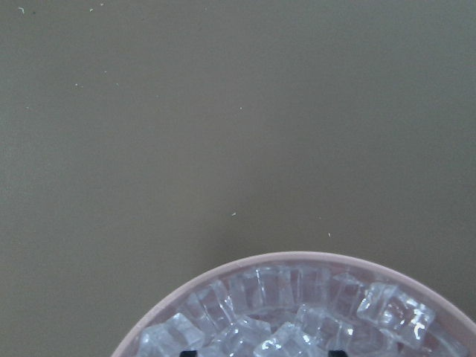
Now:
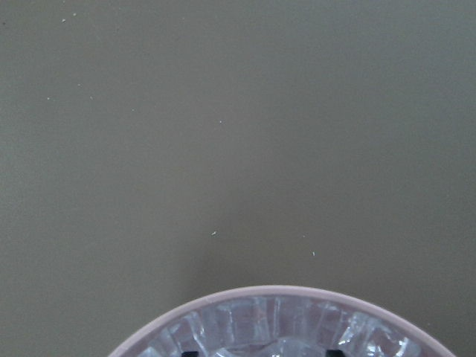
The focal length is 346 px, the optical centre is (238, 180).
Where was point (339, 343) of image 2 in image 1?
[357, 311]
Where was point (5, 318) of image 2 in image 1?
[34, 292]
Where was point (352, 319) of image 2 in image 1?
[369, 290]
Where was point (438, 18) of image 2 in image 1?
[451, 12]
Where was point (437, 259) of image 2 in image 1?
[447, 242]
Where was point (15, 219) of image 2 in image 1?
[44, 199]
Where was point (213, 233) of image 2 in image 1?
[233, 214]
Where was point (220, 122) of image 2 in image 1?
[240, 109]
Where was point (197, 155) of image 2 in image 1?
[218, 139]
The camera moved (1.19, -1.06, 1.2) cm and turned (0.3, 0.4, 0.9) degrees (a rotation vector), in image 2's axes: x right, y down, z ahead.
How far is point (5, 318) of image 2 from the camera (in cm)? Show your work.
Match in image 1: (34, 292)
Lens distortion: small
Without the rotation = (34, 292) rotated by (-0.3, -0.4, -0.9) degrees = (32, 298)
Parallax in x = 32 − 5 = 27 px
Pixels from centre = 32 − 238 = -206 px
Depth = (focal length × move right − pixels from centre × move ahead) ÷ parallax = (346 × 1.19 − (-206) × 1.2) ÷ 27 = (411.74 − (-247.2)) ÷ 27 = 658.94 ÷ 27 = 24.4 cm
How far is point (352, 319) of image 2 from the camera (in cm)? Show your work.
Match in image 1: (369, 290)
Lens distortion: small
Without the rotation = (369, 290) rotated by (-0.3, -0.4, -0.9) degrees = (368, 290)
Parallax in y = 290 − 319 = -29 px
Pixels from centre = 290 − 180 = 110 px
Depth = (focal length × move down − pixels from centre × move ahead) ÷ parallax = (346 × (-1.06) − 110 × 1.2) ÷ (-29) = (-366.76 − 132) ÷ (-29) = -498.76 ÷ (-29) = 17.2 cm
